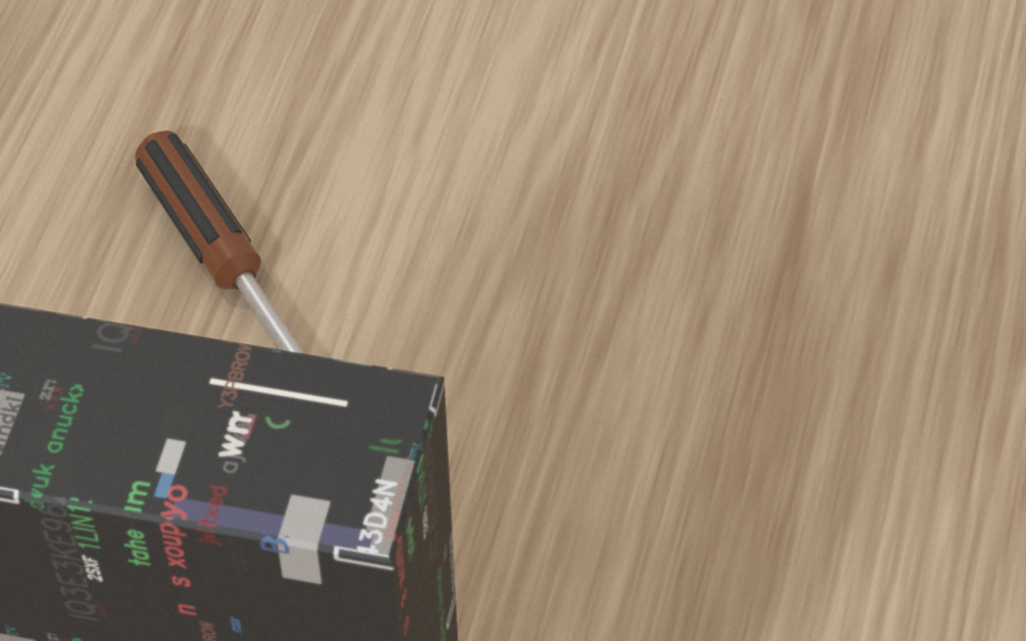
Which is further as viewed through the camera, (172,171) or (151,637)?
(172,171)

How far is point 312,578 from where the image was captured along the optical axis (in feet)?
1.227

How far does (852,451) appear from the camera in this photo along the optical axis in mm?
587

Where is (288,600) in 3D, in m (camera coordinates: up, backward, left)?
(-0.043, -0.381, 0.034)

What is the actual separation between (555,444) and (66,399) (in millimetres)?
221

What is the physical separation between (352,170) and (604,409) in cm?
9.8

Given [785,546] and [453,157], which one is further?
[453,157]

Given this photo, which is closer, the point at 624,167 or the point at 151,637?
the point at 151,637

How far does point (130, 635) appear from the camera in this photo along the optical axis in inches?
15.79

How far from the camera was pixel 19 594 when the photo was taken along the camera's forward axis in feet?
1.304

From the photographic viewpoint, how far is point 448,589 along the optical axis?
0.428m

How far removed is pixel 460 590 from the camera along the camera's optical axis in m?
0.565

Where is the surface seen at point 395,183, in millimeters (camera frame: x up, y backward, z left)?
(35, -637, 30)

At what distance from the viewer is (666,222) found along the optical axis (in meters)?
0.629

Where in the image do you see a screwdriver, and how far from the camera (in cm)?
[208, 225], 61.2 cm

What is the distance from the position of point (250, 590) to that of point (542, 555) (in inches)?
7.71

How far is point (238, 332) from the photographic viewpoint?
1.999 ft

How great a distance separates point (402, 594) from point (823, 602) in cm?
20.4
